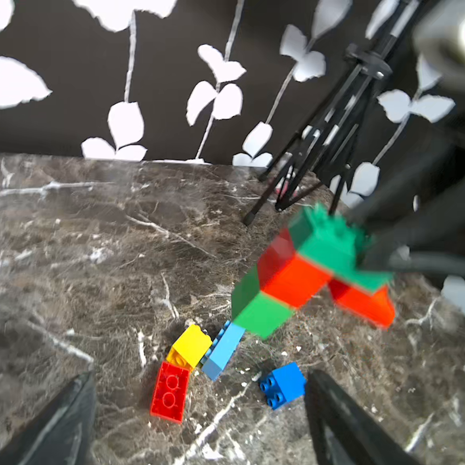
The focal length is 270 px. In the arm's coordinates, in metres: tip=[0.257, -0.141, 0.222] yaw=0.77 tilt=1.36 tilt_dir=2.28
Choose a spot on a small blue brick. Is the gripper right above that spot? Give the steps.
Small blue brick: pixel (281, 385)
Going straight down, the gripper lands: below the picture
Error right in the picture ≈ 0.151 m
Error up in the picture ≈ 0.087 m
Picture right, in the arm's axes = (cos(yaw), sin(yaw)) = (cos(0.77), sin(0.77)) = (0.718, 0.696)
Picture up, in the arm's axes = (-sin(yaw), cos(yaw)) = (-0.696, 0.718)
Move = error right × picture right + error up × picture up = 0.151 × (0.718, 0.696) + 0.087 × (-0.696, 0.718) = (0.048, 0.168) m
New position = tip + move = (0.257, -0.141) + (0.048, 0.168) = (0.305, 0.027) m
Length of the move = √(0.048² + 0.168²) = 0.175 m
Lined up (within 0.02 m)? 0.175 ≥ 0.02, so no
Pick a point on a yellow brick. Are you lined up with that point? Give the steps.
Yellow brick: pixel (191, 345)
Going straight down, the gripper lands: below the picture
Error right in the picture ≈ 0.046 m
Error up in the picture ≈ 0.115 m
Picture right, in the arm's axes = (cos(yaw), sin(yaw)) = (cos(0.77), sin(0.77)) = (0.718, 0.696)
Picture up, in the arm's axes = (-sin(yaw), cos(yaw)) = (-0.696, 0.718)
Move = error right × picture right + error up × picture up = 0.046 × (0.718, 0.696) + 0.115 × (-0.696, 0.718) = (-0.047, 0.115) m
New position = tip + move = (0.257, -0.141) + (-0.047, 0.115) = (0.210, -0.026) m
Length of the move = √((-0.047)² + 0.115²) = 0.124 m
Lined up (within 0.02 m)? 0.124 ≥ 0.02, so no
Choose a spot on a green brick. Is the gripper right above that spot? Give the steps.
Green brick: pixel (260, 312)
Going straight down, the gripper lands: below the picture
Error right in the picture ≈ 0.063 m
Error up in the picture ≈ 0.073 m
Picture right, in the arm's axes = (cos(yaw), sin(yaw)) = (cos(0.77), sin(0.77)) = (0.718, 0.696)
Picture up, in the arm's axes = (-sin(yaw), cos(yaw)) = (-0.696, 0.718)
Move = error right × picture right + error up × picture up = 0.063 × (0.718, 0.696) + 0.073 × (-0.696, 0.718) = (-0.006, 0.096) m
New position = tip + move = (0.257, -0.141) + (-0.006, 0.096) = (0.251, -0.045) m
Length of the move = √((-0.006)² + 0.096²) = 0.096 m
Lined up (within 0.02 m)? 0.096 ≥ 0.02, so no
